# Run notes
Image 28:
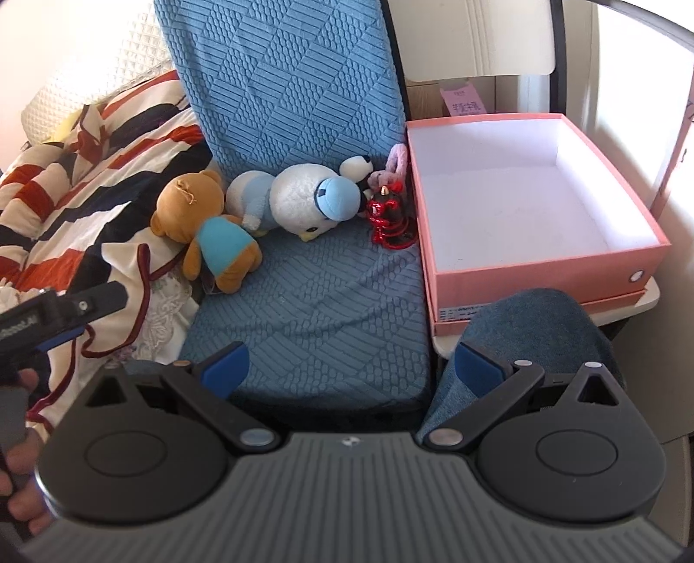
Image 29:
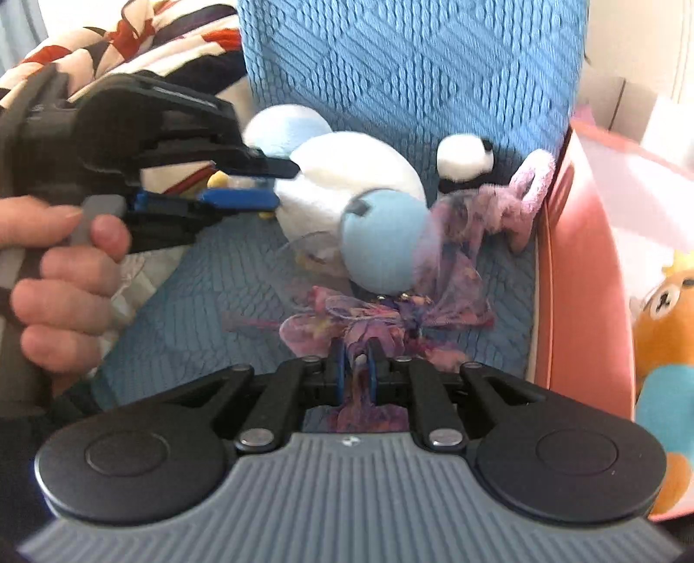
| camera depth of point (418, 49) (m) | 0.261 |
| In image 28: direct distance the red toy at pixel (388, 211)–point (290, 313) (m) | 0.195 |
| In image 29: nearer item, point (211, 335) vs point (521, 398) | point (521, 398) |
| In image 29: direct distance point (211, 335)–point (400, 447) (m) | 0.258 |
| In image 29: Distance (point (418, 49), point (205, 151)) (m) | 0.243 |
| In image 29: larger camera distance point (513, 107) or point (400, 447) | point (513, 107) |
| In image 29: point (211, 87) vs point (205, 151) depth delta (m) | 0.191 |
